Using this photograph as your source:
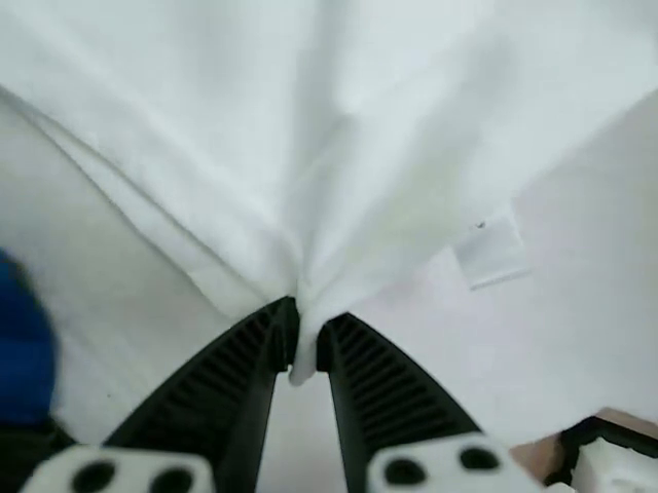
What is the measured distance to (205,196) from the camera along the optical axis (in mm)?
135

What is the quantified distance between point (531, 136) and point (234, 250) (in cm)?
9.2

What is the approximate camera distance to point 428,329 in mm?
162

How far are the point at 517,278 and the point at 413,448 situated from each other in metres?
0.09

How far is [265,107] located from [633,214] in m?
0.12

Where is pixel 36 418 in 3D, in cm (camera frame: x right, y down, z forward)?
(-9.9, 5.8, 15.8)

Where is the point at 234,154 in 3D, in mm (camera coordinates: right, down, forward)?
(-27, -26, 133)

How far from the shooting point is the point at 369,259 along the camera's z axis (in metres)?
0.14

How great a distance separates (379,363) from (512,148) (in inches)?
2.93

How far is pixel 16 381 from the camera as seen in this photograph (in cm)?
14.2

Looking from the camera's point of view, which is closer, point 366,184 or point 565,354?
point 366,184

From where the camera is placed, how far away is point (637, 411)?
18.3cm

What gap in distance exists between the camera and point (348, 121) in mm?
129

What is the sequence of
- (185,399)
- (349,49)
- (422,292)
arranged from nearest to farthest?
(185,399) → (349,49) → (422,292)

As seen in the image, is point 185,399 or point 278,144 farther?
point 278,144

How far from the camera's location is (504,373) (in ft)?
0.56

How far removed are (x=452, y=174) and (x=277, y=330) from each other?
0.07m

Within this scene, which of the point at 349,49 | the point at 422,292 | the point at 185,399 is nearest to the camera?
the point at 185,399

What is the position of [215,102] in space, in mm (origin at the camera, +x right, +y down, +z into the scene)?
(-31, -40, 127)

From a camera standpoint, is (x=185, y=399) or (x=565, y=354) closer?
(x=185, y=399)

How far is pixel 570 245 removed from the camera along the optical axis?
150 mm

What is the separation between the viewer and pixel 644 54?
125 millimetres

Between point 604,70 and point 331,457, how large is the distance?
0.16 metres
